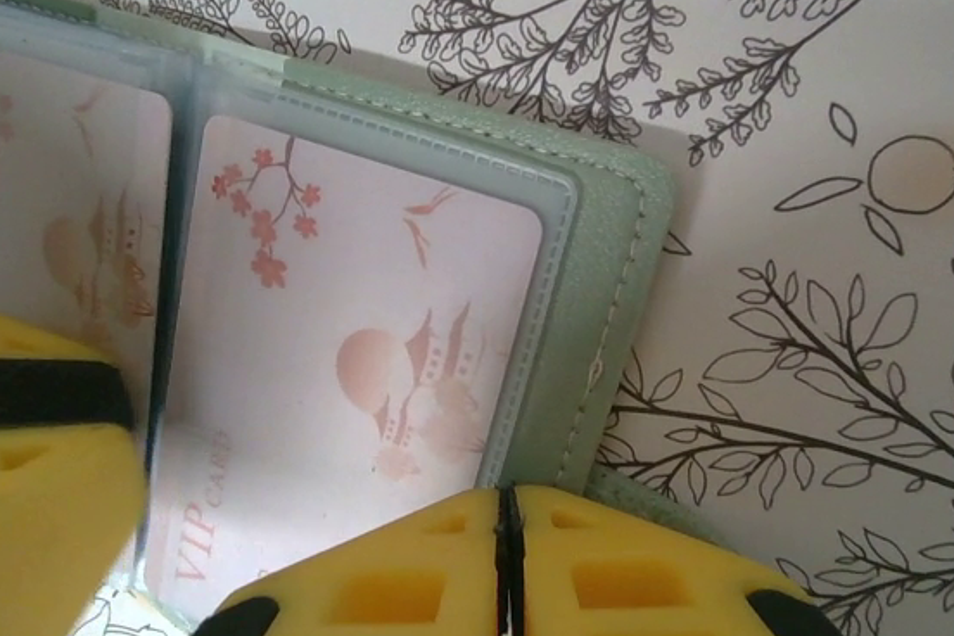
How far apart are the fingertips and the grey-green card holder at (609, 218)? Approx. 44 millimeters.
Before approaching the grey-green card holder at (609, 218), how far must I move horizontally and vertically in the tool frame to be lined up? Right by 12 millimeters / up by 41 millimeters.
